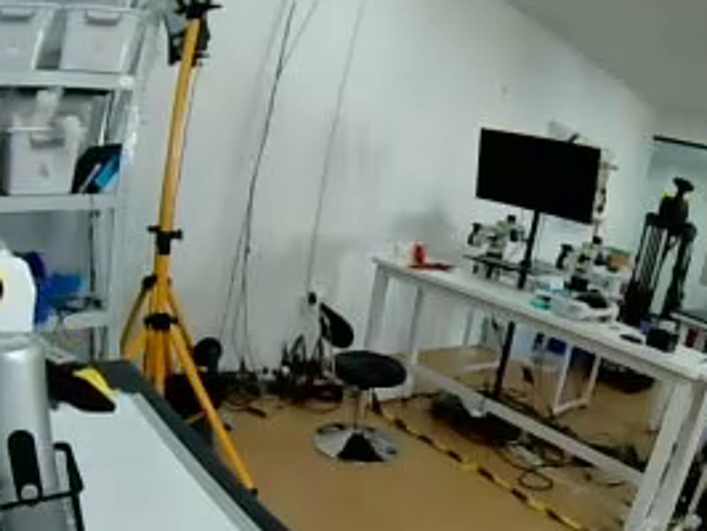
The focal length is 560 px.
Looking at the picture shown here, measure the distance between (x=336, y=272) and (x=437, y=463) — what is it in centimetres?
134.3

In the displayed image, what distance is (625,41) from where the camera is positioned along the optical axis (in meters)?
3.81

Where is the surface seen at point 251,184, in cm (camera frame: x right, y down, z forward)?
(-51.9, -41.9, 279.2)

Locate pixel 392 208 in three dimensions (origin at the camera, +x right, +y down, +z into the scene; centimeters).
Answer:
(22.5, -34.9, 340.7)

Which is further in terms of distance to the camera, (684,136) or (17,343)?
(684,136)

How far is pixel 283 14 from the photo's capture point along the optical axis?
270.9cm

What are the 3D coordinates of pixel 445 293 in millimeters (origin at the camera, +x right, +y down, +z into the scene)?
(361, 109, 2202)

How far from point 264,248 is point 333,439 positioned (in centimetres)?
107.9

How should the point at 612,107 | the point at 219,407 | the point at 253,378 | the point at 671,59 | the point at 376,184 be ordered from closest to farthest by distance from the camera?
1. the point at 219,407
2. the point at 253,378
3. the point at 376,184
4. the point at 671,59
5. the point at 612,107

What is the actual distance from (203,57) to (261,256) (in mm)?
1181

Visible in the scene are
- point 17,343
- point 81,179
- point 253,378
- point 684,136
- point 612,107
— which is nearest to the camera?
point 17,343

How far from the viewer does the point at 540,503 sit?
1977mm

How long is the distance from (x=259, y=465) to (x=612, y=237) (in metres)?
4.48

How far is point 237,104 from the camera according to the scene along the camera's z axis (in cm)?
266.6

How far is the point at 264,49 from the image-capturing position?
2.69 m

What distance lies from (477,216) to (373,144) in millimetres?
1070

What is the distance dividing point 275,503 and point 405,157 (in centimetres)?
223.7

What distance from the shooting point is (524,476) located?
218.6 cm

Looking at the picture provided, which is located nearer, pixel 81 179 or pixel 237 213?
pixel 81 179

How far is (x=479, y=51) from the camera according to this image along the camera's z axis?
3618 millimetres

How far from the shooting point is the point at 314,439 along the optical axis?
7.702 feet

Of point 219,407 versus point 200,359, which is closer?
point 200,359

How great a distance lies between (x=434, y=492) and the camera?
200.2 centimetres
